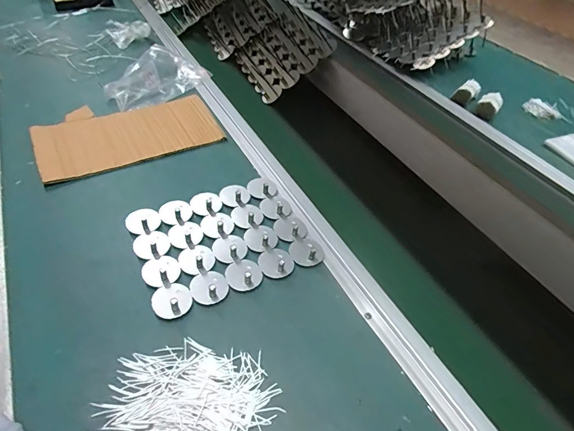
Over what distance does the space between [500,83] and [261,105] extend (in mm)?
578

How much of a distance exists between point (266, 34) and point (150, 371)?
756mm

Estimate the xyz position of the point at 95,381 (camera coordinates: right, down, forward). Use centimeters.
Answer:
(-19.1, 16.5, 36.4)

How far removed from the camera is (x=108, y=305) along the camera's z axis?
0.42 metres

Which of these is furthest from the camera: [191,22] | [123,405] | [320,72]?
[191,22]

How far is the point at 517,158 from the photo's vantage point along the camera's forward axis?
29.01 inches

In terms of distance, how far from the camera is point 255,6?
0.93 metres

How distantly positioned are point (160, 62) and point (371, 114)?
1.522 ft

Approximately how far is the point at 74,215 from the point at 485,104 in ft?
2.65

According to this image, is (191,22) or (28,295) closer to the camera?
(28,295)

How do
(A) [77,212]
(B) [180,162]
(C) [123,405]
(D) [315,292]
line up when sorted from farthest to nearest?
(B) [180,162], (A) [77,212], (D) [315,292], (C) [123,405]

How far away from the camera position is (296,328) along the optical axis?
43.0cm

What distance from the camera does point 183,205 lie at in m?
0.53

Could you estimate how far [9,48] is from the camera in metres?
0.82

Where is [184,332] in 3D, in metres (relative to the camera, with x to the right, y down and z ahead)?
(-0.113, 0.129, 0.409)

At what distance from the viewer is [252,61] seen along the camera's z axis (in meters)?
0.86

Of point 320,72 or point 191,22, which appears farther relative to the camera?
point 191,22

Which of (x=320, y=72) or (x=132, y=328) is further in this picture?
(x=320, y=72)

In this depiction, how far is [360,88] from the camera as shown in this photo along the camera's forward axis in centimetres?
77.6

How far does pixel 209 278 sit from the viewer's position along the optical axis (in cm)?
45.3

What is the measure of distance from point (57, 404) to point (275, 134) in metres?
0.65

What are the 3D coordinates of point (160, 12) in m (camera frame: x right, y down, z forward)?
(-0.377, -0.604, 1.103)

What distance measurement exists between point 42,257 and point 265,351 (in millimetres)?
309
